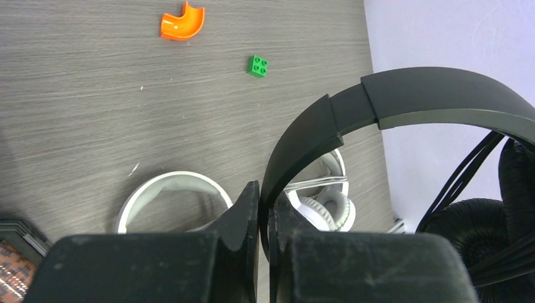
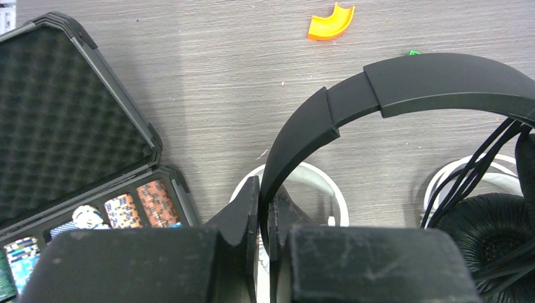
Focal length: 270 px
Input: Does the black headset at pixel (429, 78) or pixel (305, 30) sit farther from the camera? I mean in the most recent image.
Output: Pixel (305, 30).
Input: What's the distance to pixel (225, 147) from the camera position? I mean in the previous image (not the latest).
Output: ~49.9 centimeters.
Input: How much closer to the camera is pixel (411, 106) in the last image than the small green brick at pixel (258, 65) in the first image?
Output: 43.8 centimeters.
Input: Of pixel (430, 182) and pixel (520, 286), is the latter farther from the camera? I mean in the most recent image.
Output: No.
